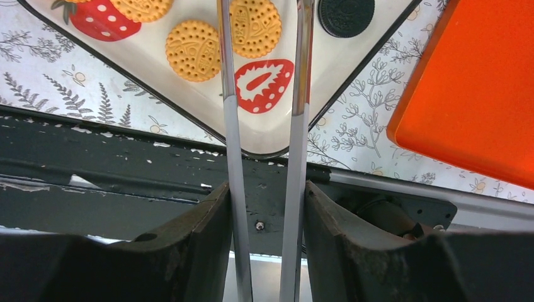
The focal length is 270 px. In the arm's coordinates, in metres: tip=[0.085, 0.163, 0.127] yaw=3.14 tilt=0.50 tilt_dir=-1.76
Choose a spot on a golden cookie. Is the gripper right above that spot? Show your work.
Golden cookie: pixel (191, 46)
Where the gripper would land: (256, 126)
Gap right in the picture ~ -0.050 m
Gap up in the picture ~ 0.072 m
Picture right, in the arm's axes = (cos(yaw), sin(yaw)) = (cos(3.14), sin(3.14)) = (-1.000, 0.002)
Picture up, in the arm's axes = (-sin(yaw), cos(yaw)) = (-0.002, -1.000)
Move = gap right * picture right + gap up * picture up = -0.050 * (-1.000, 0.002) + 0.072 * (-0.002, -1.000) = (0.050, -0.072) m
Target = tip + move = (0.085, 0.163) + (0.050, -0.072) = (0.135, 0.091) m
Length of the move = sqrt(0.050**2 + (-0.072)**2) = 0.088 m
Lined up (within 0.02 m)? 0.088 >= 0.02, so no
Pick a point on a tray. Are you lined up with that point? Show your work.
Tray: pixel (134, 55)
Where the gripper would land: (256, 126)
Gap right in the picture ~ -0.100 m
Gap up in the picture ~ 0.067 m
Picture right, in the arm's axes = (cos(yaw), sin(yaw)) = (cos(3.14), sin(3.14)) = (-1.000, 0.002)
Picture up, in the arm's axes = (-sin(yaw), cos(yaw)) = (-0.002, -1.000)
Move = gap right * picture right + gap up * picture up = -0.100 * (-1.000, 0.002) + 0.067 * (-0.002, -1.000) = (0.100, -0.067) m
Target = tip + move = (0.085, 0.163) + (0.100, -0.067) = (0.185, 0.096) m
Length of the move = sqrt(0.100**2 + (-0.067)**2) = 0.120 m
Lined up (within 0.02 m)? 0.120 >= 0.02, so no
